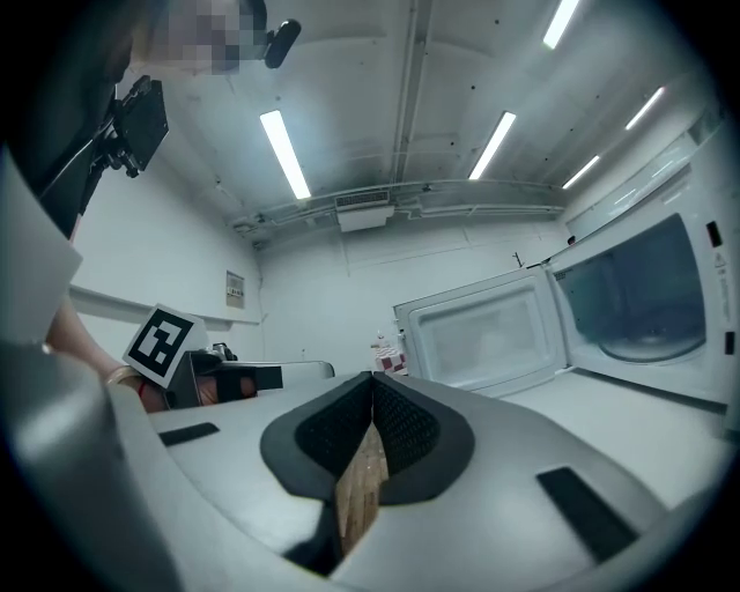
Which would the camera see as farther away: the spot at (209,326) or the spot at (340,337)?
The spot at (340,337).

the depth at the spot at (274,205)?
2.49 metres.

Check: the spot at (451,371) nearer than 0.58 metres to camera? Yes or no?
Yes.

I want to know how far the spot at (411,368) is from the camera.
0.35 metres.

Is the spot at (453,208) or the spot at (450,295) the nearer one?
The spot at (450,295).

